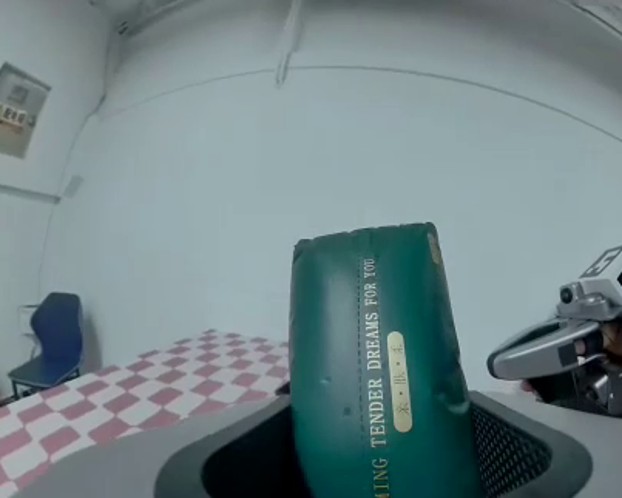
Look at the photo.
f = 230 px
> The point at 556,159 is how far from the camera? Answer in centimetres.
Close to 73.9 centimetres.
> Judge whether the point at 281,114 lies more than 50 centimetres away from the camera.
Yep.
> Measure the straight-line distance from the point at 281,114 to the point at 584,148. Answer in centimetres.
~165.9 centimetres
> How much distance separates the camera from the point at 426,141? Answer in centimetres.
I'd say 93.5 centimetres.
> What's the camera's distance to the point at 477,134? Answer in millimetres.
That's 871 millimetres.
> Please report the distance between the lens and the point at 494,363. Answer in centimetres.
The point at 494,363 sits about 14.5 centimetres away.
